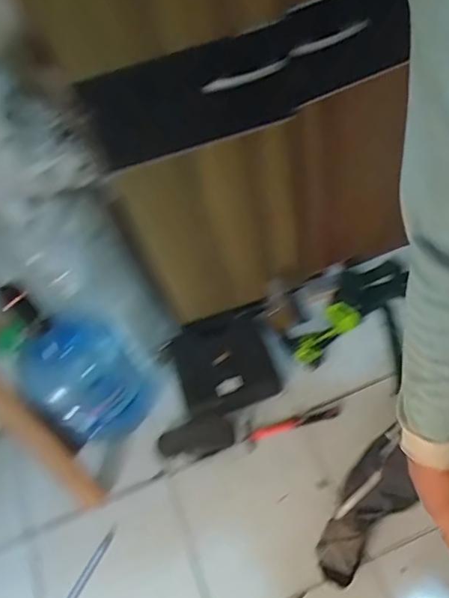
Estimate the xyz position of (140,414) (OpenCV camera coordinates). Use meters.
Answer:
(-0.236, 0.324, 1.435)

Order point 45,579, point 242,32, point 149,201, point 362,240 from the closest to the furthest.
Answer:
1. point 242,32
2. point 149,201
3. point 45,579
4. point 362,240

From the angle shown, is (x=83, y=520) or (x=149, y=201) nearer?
(x=149, y=201)

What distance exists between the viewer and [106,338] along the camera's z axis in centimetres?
135.9

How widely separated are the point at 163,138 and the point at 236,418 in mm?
767

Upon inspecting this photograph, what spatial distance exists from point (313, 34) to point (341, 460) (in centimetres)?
98.7

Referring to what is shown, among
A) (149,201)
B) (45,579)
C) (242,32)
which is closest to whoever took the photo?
(242,32)

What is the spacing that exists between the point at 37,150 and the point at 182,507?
0.909 m

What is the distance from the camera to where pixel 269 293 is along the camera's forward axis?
1436 millimetres

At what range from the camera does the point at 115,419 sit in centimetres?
137.8

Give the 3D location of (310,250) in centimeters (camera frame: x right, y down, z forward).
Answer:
(25.3, -14.2, 149.1)

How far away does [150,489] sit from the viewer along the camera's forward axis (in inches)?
52.65

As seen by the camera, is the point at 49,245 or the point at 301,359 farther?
the point at 301,359

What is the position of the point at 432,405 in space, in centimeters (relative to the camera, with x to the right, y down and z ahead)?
(20.2, 10.3, 48.5)

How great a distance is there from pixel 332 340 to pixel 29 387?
82.8 centimetres

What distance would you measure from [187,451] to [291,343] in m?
0.434

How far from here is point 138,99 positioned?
0.882m

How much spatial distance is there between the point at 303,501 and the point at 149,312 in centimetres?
64.9

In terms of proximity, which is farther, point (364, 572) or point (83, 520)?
point (83, 520)

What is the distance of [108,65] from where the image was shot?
0.894m

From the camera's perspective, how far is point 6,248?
1201 mm

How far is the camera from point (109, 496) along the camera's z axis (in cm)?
135.5

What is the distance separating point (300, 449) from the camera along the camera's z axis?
4.389ft
